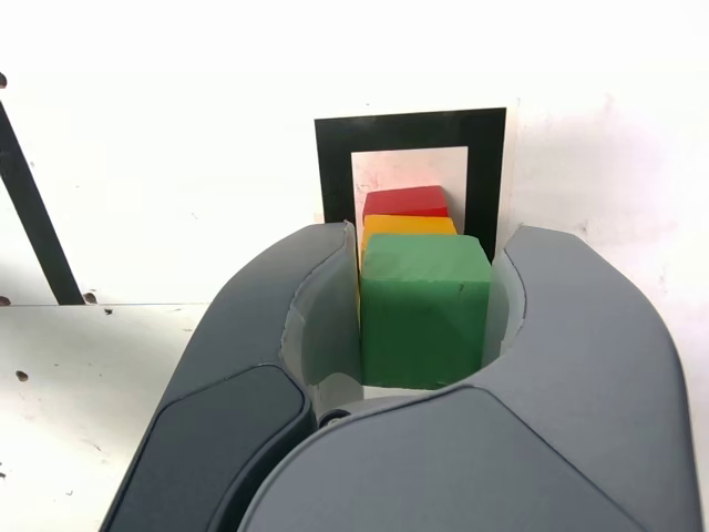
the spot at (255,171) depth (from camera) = 240 millimeters
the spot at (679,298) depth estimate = 254 millimeters
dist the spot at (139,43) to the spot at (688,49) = 264 millimeters
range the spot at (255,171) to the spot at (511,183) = 140 millimeters
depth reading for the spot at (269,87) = 220 millimeters
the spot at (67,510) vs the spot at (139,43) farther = The spot at (67,510)
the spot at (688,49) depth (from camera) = 199 millimeters
